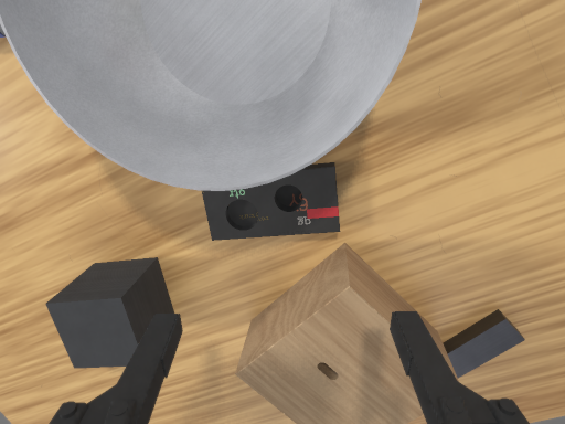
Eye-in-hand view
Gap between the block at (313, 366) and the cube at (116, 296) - 6 centimetres
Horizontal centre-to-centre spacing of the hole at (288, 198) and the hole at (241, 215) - 3 centimetres
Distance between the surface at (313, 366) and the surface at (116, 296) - 12 centimetres
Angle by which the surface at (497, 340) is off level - 0 deg
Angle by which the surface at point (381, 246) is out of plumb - 90 deg
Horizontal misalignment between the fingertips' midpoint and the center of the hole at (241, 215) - 4 centimetres
